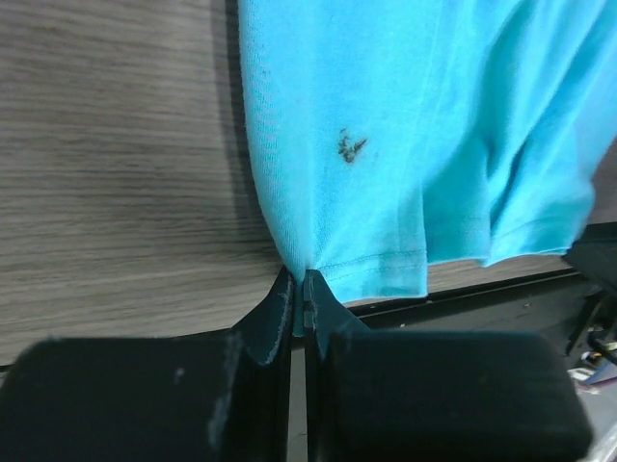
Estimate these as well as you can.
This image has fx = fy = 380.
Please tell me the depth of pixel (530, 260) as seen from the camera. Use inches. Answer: Pixel (530, 260) sits about 9.8 in away.
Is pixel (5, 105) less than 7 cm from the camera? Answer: No
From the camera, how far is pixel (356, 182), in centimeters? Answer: Close to 14.6 cm.
